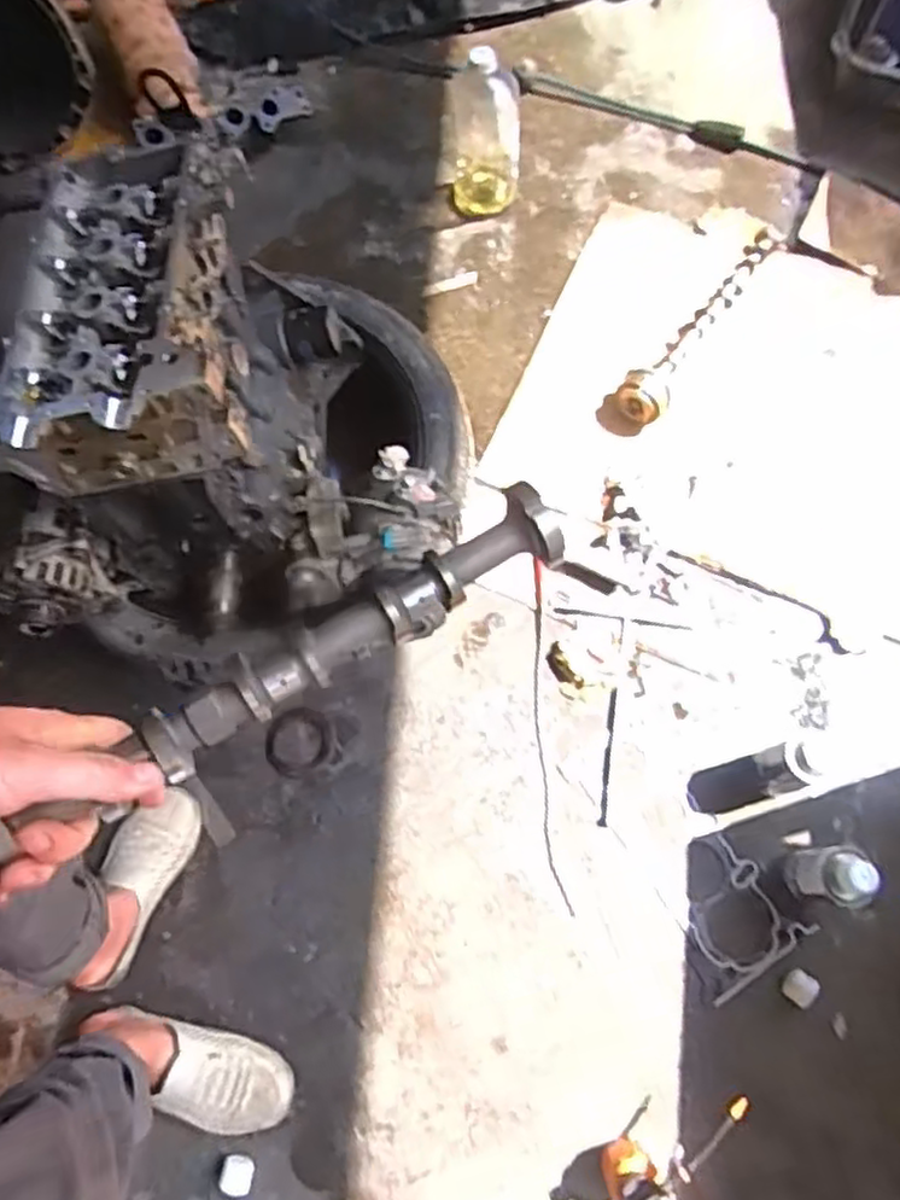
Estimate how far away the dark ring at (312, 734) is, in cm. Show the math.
Endpoints: (299, 707), (299, 778)
Physical size ≈ 10.0 cm
Size in pixels = 778 - 707 = 71 px
Focal length ≈ 820 px
Distance = focal length × physical size / size in pixels = 820 × 10.0 / 71 = 115.5 cm
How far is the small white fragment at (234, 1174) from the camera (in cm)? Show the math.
Endpoints: (236, 1154), (236, 1199)
Physical size ≈ 5.5 cm
Size in pixels = 1199 - 1154 = 45 px
Distance = focal length × physical size / size in pixels = 820 × 5.5 / 45 = 100.2 cm
